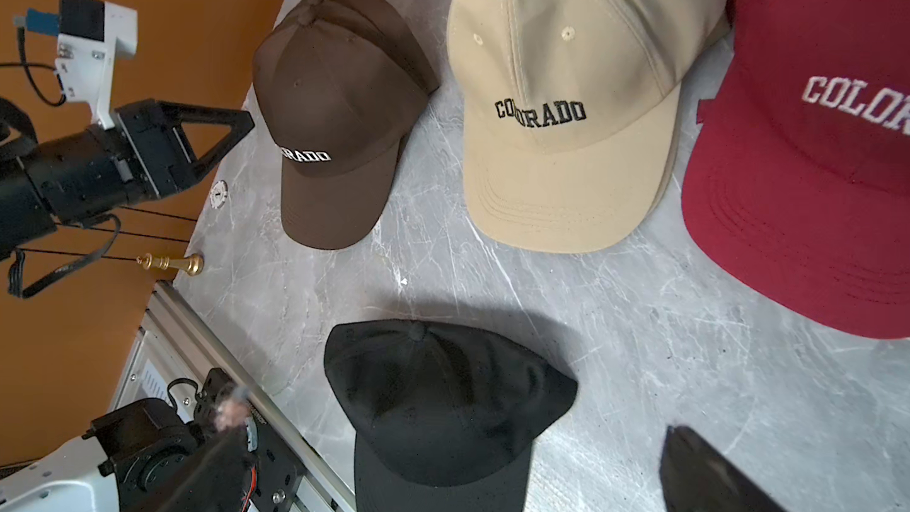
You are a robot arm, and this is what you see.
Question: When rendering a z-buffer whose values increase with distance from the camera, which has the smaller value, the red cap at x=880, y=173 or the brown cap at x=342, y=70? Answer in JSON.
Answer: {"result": "the red cap"}

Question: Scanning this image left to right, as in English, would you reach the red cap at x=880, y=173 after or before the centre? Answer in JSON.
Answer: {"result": "after"}

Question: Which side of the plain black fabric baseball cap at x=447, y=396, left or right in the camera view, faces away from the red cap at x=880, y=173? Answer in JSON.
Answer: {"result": "left"}

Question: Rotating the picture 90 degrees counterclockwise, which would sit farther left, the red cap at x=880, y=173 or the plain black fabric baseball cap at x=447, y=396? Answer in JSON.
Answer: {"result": "the red cap"}

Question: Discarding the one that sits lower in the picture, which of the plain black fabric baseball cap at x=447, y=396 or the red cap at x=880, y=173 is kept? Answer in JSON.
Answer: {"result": "the red cap"}

